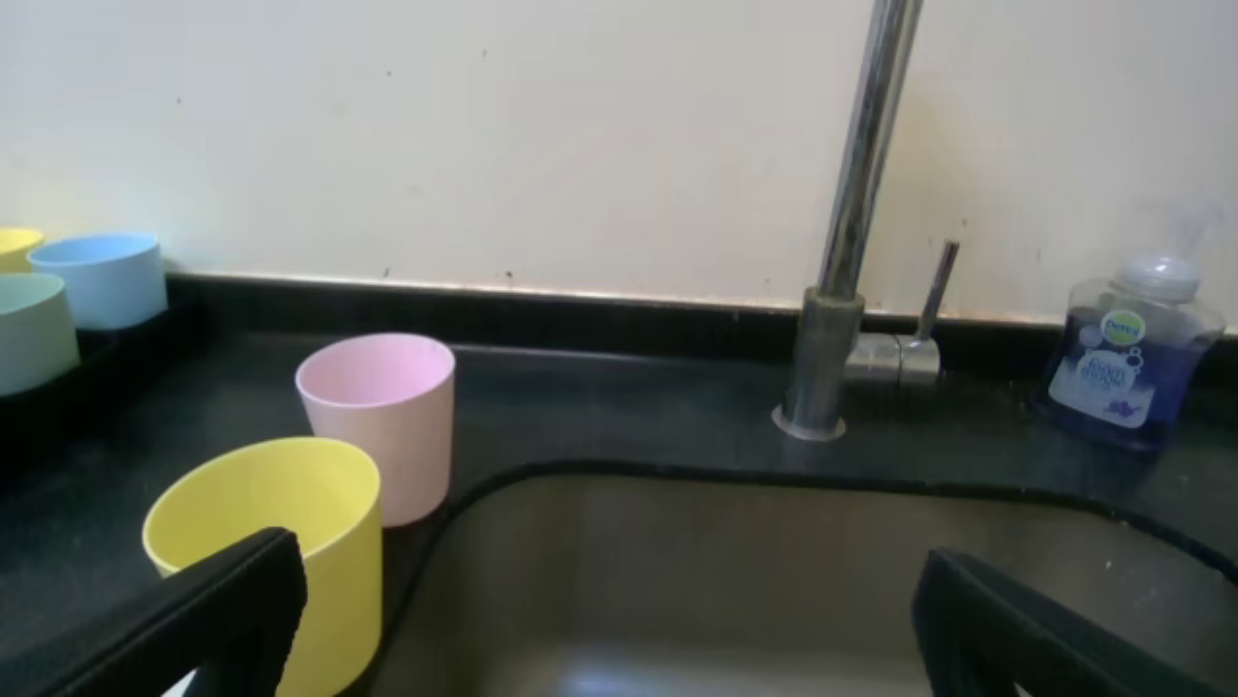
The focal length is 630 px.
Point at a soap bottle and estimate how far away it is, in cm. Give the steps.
Pixel: (1142, 335)
Opposite edges: (1085, 433), (1174, 256)
Size in the image = sqrt((1174 - 1085)**2 + (433 - 256)**2) = 198 px
Physical size ~ 11.9 cm
Distance = focal length * physical size / size in the image = 630 * 11.9 / 198 = 37.9 cm
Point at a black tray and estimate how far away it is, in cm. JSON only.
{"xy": [53, 413], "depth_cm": 36.3}
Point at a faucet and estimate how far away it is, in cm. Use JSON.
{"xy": [840, 355], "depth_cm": 38.0}
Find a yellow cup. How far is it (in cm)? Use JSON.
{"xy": [294, 483], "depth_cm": 25.1}
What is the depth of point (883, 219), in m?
0.454
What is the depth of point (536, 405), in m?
0.418
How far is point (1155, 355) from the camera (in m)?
0.381
